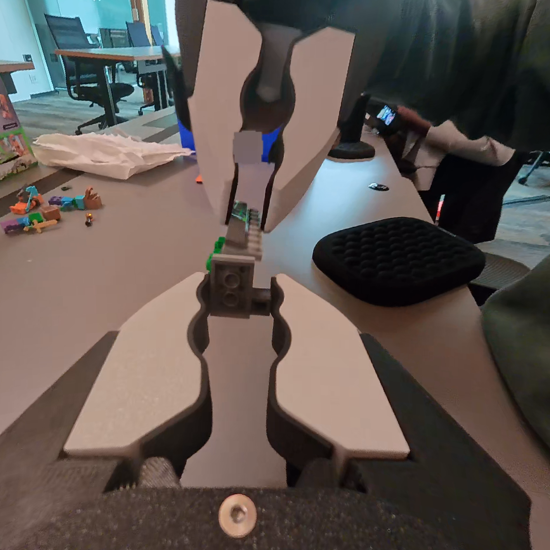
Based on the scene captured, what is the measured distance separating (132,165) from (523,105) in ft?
1.596

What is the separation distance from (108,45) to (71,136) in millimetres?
5896

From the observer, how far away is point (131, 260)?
328 millimetres

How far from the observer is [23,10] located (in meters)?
4.647

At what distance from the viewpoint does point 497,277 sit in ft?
1.465

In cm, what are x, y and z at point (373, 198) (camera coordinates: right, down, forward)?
(15.4, -11.9, 53.7)

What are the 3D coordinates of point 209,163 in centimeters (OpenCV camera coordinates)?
(-3.1, -5.0, 14.4)

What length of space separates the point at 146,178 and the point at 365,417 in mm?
559

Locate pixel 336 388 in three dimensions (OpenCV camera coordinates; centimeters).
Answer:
(1.5, 2.8, 7.6)

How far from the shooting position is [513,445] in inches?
8.08

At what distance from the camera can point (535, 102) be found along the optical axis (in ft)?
1.026

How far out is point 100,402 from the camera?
2.55 inches

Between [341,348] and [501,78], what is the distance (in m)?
0.345

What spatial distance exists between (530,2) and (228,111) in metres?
0.303

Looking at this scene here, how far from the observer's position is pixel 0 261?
0.305 m

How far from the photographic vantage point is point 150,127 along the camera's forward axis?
897 mm

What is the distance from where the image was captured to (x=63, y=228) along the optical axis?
1.215 feet

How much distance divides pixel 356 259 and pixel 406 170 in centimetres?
74.5
